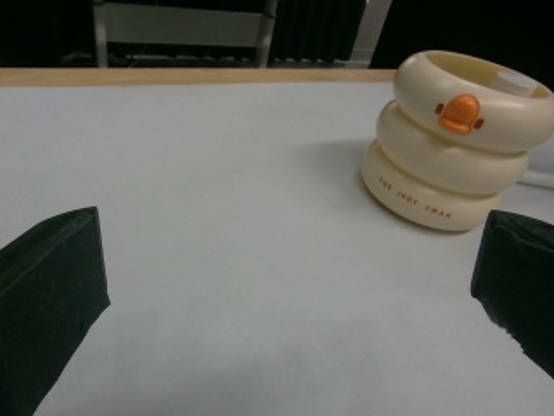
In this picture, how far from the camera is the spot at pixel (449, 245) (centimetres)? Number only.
26.5

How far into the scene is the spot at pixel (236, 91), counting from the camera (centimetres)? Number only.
39.9

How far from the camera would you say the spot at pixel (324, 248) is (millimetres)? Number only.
235

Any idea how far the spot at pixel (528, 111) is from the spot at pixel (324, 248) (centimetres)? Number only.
13.8

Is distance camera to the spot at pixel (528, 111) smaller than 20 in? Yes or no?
Yes

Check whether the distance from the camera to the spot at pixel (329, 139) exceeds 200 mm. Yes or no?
Yes

